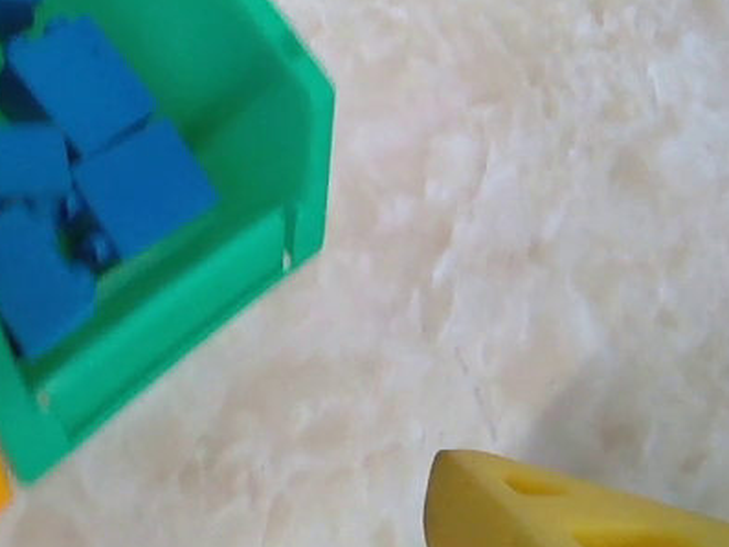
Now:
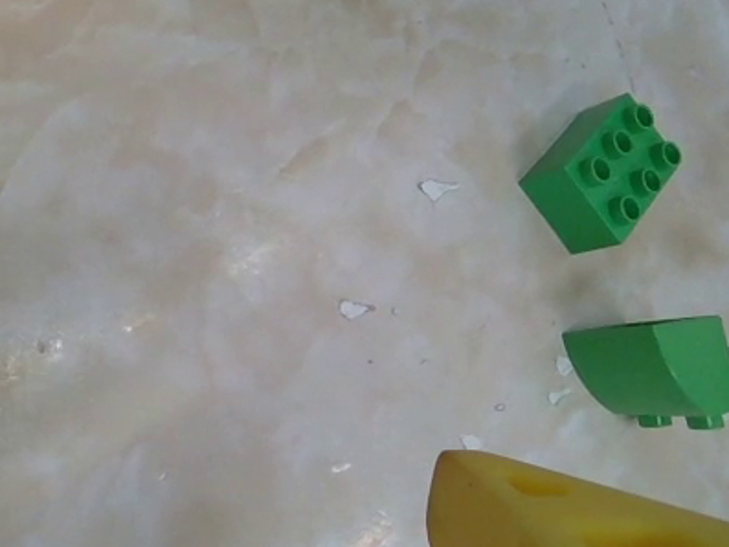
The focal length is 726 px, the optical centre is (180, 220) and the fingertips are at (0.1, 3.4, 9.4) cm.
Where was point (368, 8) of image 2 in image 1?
[205, 477]
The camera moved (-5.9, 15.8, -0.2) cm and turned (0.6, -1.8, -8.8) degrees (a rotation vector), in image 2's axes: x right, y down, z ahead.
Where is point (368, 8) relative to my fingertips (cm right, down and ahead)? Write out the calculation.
In image 1: (205, 477)
Lens distortion: small
Corrected for the turn = (205, 477) rotated by (-0.6, 1.8, 8.8) degrees = (188, 488)
Disparity in y = 488 - 8 = 480 px
Pixels from centre = 488 - 220 = 268 px
Depth = (focal length × move down - pixels from centre × move ahead) / disparity = (726 × 15.8 - 268 × (-0.2)) / 480 = (11470.8 - (-53.6)) / 480 = 11524.4 / 480 = 24.0 cm
Right of the camera = (x - centre x) × depth / focal length = (368 - 180) × 24.0 / 726 = 6.2 cm
Down from the camera = (y - centre y) × depth / focal length = (8 - 220) × 24.0 / 726 = -7.0 cm
Offset = (right, down, depth) - fingertips = (6.2, -7.0, 24.0) - (0.1, 3.4, 9.4) = (6.1, -10.4, 14.6) cm
Would the fingertips close on that exact spot? no
